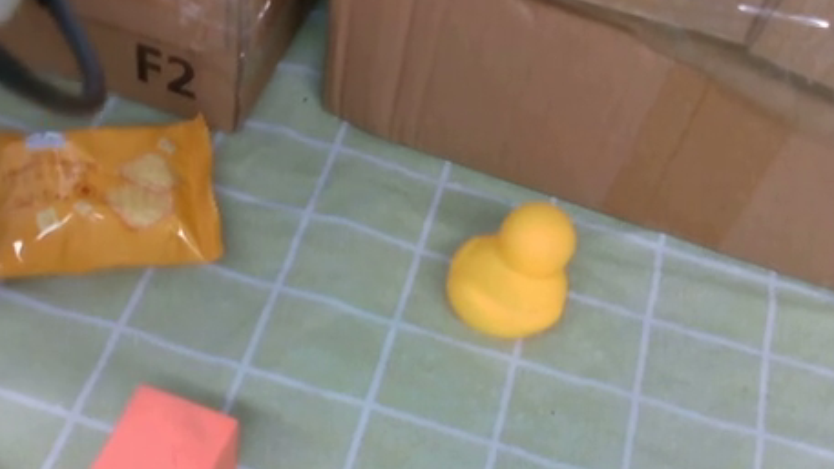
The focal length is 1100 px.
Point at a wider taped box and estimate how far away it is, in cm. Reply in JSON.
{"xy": [763, 112], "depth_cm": 40.5}
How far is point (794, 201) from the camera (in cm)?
43.5
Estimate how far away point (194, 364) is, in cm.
40.3
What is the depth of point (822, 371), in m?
0.443
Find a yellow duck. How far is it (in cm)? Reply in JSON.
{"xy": [508, 285], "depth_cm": 41.5}
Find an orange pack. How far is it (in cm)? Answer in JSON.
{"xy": [90, 199], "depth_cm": 40.5}
